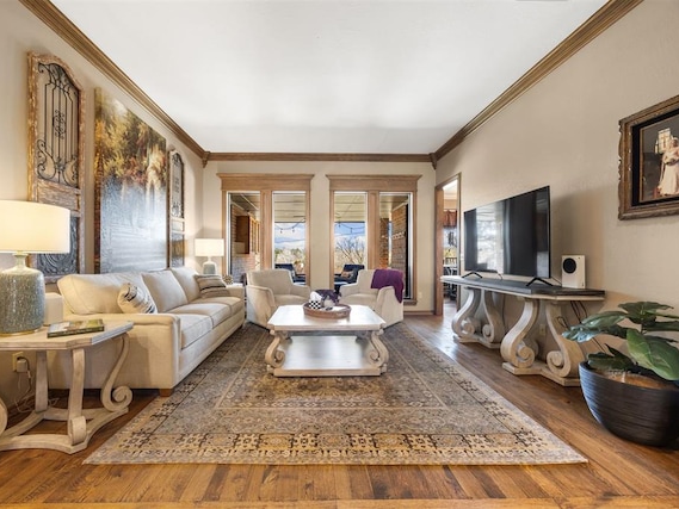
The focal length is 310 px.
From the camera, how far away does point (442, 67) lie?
3.01 m

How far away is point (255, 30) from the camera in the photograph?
8.02 feet

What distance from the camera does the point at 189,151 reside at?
4880mm

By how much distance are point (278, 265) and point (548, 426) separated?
4.68 m

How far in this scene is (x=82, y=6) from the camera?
2.16 m

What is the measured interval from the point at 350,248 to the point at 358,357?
10.3 feet

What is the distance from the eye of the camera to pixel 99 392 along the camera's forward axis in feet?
7.53

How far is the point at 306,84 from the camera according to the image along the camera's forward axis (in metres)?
3.24

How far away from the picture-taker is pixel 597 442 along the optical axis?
6.02 ft

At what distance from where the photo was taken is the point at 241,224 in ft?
19.3

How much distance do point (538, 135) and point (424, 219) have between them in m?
2.71

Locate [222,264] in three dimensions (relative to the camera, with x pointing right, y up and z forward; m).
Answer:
(-2.17, -0.17, 5.56)

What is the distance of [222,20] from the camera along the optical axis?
7.62 feet

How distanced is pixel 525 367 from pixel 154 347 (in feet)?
10.2

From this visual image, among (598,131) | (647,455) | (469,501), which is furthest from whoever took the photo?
(598,131)

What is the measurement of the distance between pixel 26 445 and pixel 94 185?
213 centimetres

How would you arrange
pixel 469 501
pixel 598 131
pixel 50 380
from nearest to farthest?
pixel 469 501, pixel 50 380, pixel 598 131

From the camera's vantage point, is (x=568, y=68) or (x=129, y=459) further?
(x=568, y=68)

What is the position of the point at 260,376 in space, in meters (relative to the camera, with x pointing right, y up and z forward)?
(-0.69, -1.05, 2.63)

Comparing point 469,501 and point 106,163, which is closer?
point 469,501

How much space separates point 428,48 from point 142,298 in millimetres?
3217

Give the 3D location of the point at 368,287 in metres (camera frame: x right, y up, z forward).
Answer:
(0.43, -0.53, 4.91)
